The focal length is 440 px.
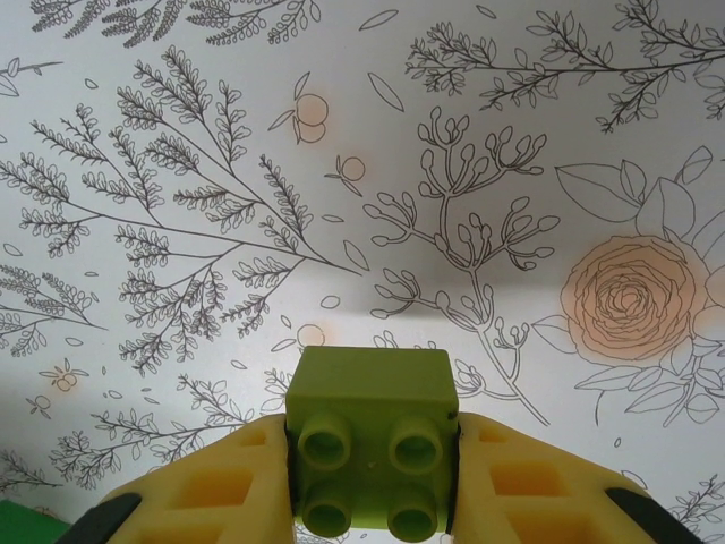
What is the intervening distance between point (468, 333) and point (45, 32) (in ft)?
0.513

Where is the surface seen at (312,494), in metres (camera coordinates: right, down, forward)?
(-0.010, 0.043, 0.084)

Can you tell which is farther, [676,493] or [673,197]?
[676,493]

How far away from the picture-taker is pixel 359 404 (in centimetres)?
8.1

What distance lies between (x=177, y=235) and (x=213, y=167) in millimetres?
25

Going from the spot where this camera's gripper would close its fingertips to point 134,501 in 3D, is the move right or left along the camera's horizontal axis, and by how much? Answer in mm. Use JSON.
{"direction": "left", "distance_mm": 34}

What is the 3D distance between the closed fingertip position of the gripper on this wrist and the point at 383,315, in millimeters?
51

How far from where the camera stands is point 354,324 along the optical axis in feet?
0.463

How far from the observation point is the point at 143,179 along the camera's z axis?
0.453 ft

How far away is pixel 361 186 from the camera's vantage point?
130 millimetres

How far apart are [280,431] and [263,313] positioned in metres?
0.065

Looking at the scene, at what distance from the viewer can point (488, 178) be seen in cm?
12.5

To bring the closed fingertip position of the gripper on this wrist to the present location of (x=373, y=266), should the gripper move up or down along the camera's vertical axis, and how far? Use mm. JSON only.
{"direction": "up", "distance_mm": 37}

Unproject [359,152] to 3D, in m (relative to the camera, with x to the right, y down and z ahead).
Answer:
(-0.002, -0.034, 0.128)

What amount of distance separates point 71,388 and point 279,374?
8.0 centimetres

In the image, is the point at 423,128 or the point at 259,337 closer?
the point at 423,128

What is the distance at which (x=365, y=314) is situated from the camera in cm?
14.0

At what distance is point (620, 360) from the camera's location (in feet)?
0.437

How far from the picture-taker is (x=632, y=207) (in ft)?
0.402

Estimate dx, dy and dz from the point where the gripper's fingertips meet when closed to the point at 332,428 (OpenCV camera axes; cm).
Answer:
(-0.7, -0.8, -1.5)

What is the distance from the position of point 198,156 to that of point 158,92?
0.072ft

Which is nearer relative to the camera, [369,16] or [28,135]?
[369,16]

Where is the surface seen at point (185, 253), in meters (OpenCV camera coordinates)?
(-0.058, -0.006, 0.142)

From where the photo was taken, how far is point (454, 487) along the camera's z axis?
0.260 feet

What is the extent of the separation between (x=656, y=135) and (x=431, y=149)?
0.197 feet
